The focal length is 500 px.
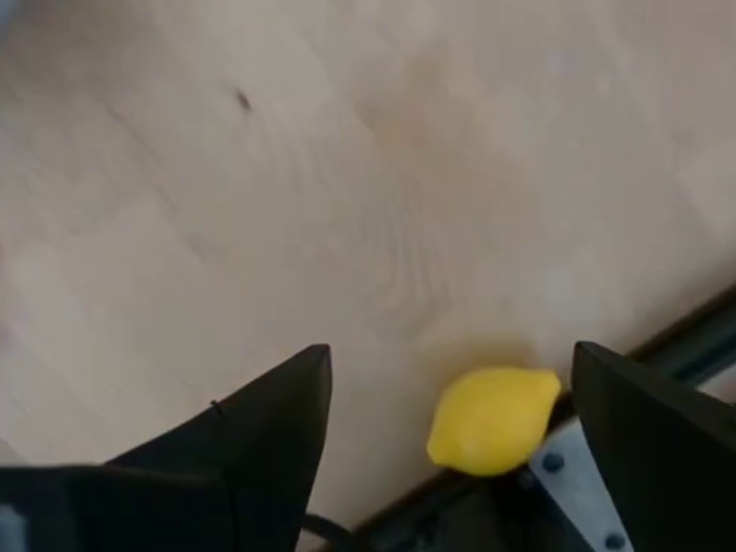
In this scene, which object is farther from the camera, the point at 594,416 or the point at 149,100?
the point at 149,100

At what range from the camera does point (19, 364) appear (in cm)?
23.9

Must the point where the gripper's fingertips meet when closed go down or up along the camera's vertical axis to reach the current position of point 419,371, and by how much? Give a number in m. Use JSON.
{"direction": "down", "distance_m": 0.026}

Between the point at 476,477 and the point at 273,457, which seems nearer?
the point at 273,457

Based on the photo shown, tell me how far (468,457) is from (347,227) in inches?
4.28

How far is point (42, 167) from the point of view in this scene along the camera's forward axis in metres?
0.214

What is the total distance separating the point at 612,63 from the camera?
7.49 inches

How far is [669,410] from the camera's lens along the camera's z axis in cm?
6.8

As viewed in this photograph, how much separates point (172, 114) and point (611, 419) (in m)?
0.195

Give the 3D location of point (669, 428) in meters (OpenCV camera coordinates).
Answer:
(0.044, 0.022, 0.068)

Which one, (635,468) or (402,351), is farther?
(402,351)

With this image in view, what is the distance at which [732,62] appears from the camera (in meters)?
0.187

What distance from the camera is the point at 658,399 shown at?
0.233 ft

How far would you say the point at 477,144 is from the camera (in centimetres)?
20.2

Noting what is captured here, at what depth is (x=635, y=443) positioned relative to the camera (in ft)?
0.252

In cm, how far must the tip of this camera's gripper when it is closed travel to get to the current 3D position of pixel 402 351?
12.1

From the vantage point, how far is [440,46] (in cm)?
19.3

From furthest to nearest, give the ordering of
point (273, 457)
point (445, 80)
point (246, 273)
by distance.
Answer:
point (246, 273) → point (445, 80) → point (273, 457)

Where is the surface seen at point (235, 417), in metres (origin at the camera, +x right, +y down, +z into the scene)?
(-0.018, 0.020, 0.070)

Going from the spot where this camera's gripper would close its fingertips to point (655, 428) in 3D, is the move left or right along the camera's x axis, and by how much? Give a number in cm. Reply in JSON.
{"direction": "right", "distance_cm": 2.5}

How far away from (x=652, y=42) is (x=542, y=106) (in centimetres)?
4.9

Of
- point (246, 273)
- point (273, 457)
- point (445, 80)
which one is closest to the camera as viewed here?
point (273, 457)

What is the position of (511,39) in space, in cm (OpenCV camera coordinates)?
(5.7, -9.3, 19.0)

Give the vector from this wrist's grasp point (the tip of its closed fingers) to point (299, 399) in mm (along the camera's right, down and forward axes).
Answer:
(-29, 1, -27)

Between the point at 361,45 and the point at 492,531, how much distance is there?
203mm

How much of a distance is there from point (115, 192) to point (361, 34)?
0.398ft

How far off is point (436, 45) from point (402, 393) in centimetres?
15.2
